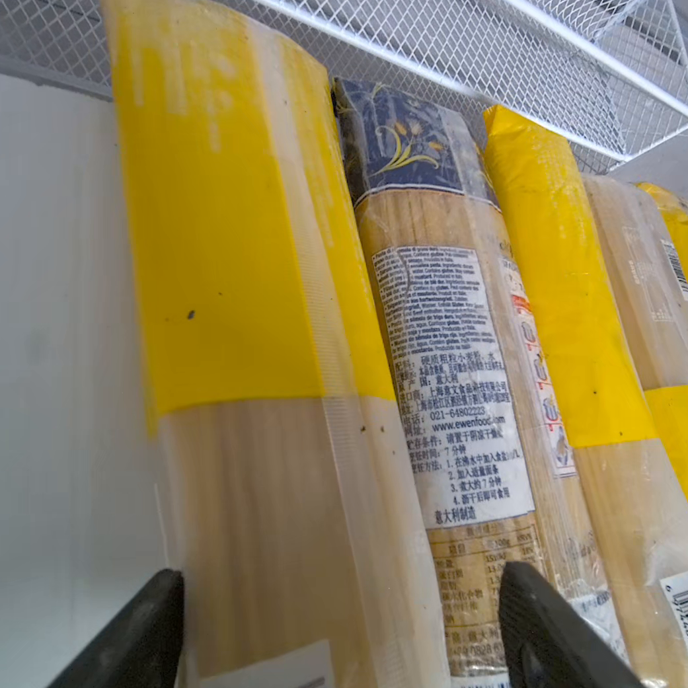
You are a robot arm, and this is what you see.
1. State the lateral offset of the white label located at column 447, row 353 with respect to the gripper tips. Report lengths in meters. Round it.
Right 0.04 m
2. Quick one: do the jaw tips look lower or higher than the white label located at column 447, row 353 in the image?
Lower
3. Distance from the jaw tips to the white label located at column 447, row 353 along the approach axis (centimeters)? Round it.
Around 7 cm
